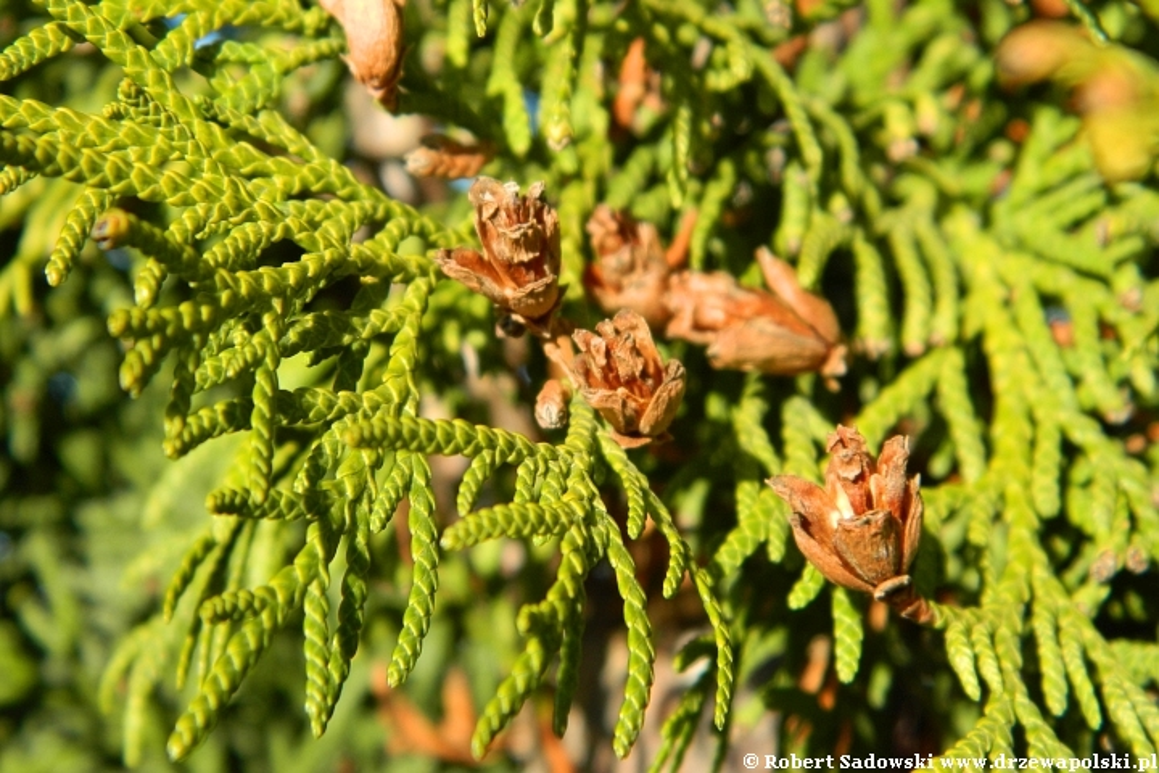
From where the picture was taken, the evergreen branch at (419, 575) is about 4 in away.
